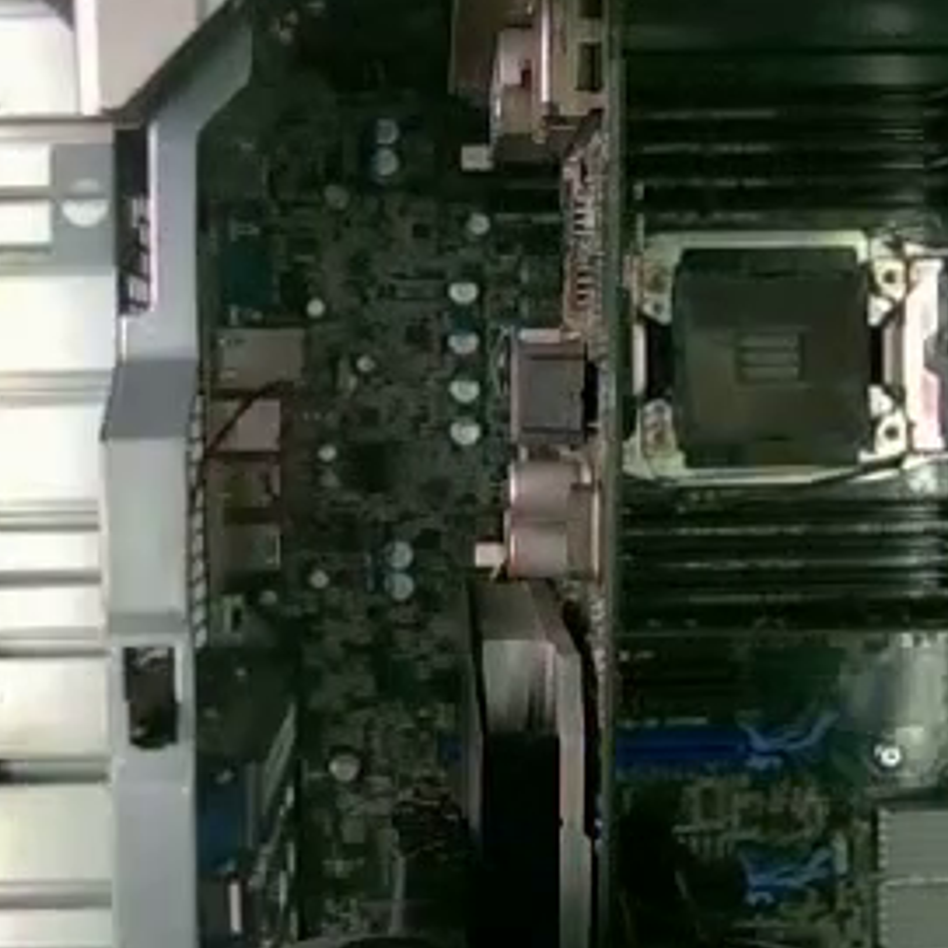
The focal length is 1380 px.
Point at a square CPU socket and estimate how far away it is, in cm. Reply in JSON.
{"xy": [767, 320], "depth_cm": 41.2}
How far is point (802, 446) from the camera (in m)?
0.413
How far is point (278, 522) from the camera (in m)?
0.399
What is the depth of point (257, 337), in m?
0.380
